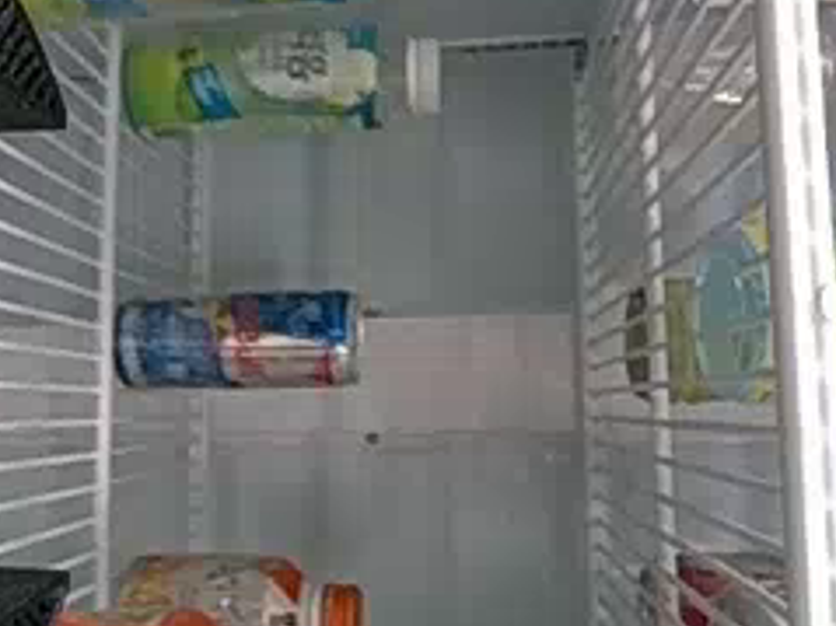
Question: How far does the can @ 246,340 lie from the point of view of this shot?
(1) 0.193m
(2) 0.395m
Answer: 2

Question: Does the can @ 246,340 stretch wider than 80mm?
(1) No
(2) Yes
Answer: 1

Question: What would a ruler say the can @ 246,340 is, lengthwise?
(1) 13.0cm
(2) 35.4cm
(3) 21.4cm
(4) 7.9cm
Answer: 1

